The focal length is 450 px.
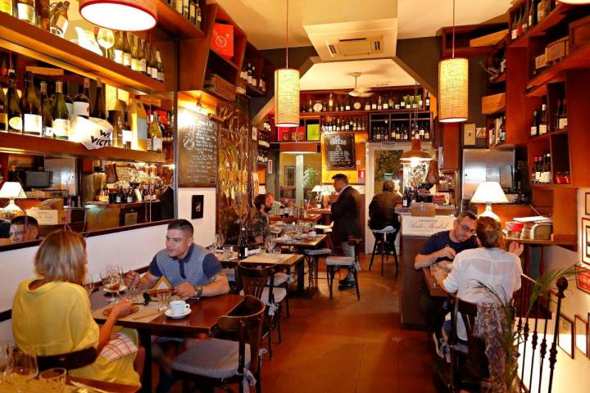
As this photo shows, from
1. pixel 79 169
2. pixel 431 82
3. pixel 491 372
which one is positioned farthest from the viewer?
pixel 431 82

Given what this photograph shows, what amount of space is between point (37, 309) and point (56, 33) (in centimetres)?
187

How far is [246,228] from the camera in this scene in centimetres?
632

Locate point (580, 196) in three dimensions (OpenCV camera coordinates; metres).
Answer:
(2.79, 0.00, 4.41)

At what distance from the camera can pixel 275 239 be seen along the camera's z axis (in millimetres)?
6391

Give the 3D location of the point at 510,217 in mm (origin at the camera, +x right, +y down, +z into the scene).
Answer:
(2760, 268, 5785)

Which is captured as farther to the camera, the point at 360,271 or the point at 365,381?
the point at 360,271

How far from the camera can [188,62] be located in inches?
183

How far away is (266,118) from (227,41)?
18.3 feet

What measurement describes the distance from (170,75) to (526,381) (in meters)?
4.99

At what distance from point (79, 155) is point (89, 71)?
0.68 metres

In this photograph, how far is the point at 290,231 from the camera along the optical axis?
700 cm

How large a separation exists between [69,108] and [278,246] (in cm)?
389

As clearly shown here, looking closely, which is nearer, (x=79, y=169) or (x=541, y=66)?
(x=79, y=169)

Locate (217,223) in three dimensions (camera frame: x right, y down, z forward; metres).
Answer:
(-1.00, 0.34, 5.80)

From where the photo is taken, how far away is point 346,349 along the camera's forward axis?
14.5ft

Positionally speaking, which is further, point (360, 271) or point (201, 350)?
point (360, 271)

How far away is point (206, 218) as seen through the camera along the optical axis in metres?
5.48

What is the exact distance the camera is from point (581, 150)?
3871 mm

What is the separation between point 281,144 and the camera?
34.8 ft

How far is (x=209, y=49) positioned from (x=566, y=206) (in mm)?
3930

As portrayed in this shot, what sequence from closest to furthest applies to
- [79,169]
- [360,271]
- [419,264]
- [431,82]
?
[79,169] → [419,264] → [431,82] → [360,271]

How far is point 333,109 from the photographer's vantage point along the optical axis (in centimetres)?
1043
